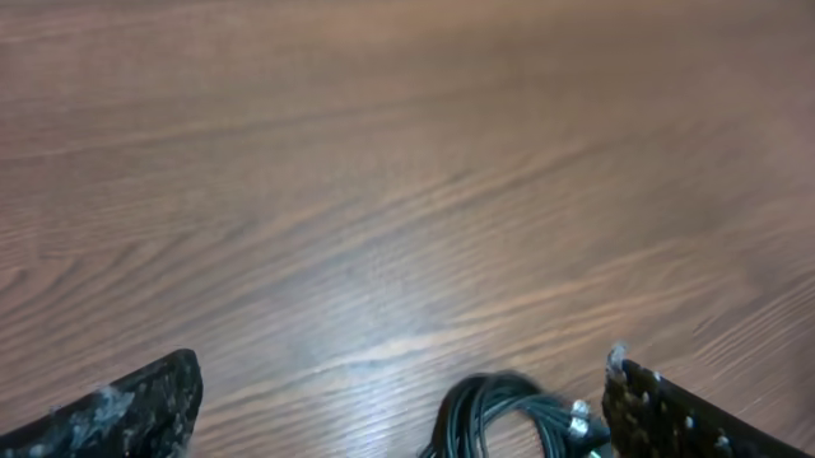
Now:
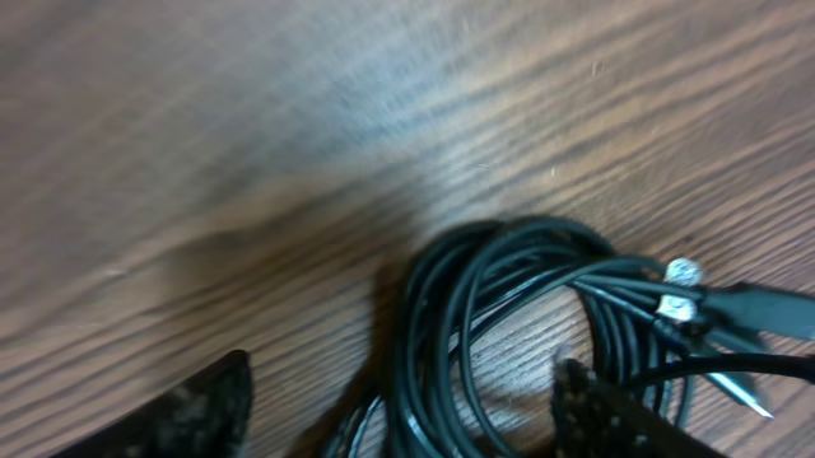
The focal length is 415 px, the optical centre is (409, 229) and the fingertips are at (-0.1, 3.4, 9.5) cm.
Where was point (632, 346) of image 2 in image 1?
[562, 451]
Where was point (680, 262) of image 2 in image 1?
[579, 401]
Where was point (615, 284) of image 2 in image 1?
[548, 409]
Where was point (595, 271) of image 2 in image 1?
[534, 400]
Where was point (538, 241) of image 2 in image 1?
[508, 383]
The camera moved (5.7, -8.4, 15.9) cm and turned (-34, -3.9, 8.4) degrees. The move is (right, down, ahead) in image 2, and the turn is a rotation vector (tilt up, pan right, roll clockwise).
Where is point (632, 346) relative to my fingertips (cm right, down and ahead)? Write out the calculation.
Same point in image 1: (562, 451)
Lens distortion: small
With the camera's turn undone = (562, 451) rotated by (34, 3.9, -8.4) degrees = (589, 165)
Parallax in y = 165 - 346 = -181 px
Pixels from centre = 165 - 229 = -64 px
Depth = (focal length * move down - pixels from centre * move ahead) / parallax = (415 * (-8.4) - (-64) * 15.9) / (-181) = (-3486 - (-1017.6)) / (-181) = -2468.4 / (-181) = 13.6 cm
Right of the camera = (x - centre x) * depth / focal length = (632 - 409) * 13.6 / 415 = 7.3 cm
Down from the camera = (y - centre y) * depth / focal length = (346 - 229) * 13.6 / 415 = 3.8 cm
Offset = (right, down, depth) - fingertips = (7.3, 3.8, 13.6) - (-0.1, 3.4, 9.5) = (7.4, 0.4, 4.1) cm
Between the fingers? no
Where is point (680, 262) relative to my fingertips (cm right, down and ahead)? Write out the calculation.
Same point in image 1: (579, 401)
Lens distortion: small
With the camera's turn undone = (579, 401) rotated by (34, 3.9, -8.4) degrees = (610, 118)
Parallax in y = 118 - 262 = -144 px
Pixels from centre = 118 - 229 = -111 px
Depth = (focal length * move down - pixels from centre * move ahead) / parallax = (415 * (-8.4) - (-111) * 15.9) / (-144) = (-3486 - (-1764.9)) / (-144) = -1721.1 / (-144) = 12.0 cm
Right of the camera = (x - centre x) * depth / focal length = (680 - 409) * 12.0 / 415 = 7.8 cm
Down from the camera = (y - centre y) * depth / focal length = (262 - 229) * 12.0 / 415 = 1.0 cm
Offset = (right, down, depth) - fingertips = (7.8, 1.0, 12.0) - (-0.1, 3.4, 9.5) = (7.9, -2.4, 2.5) cm
Between the fingers? no
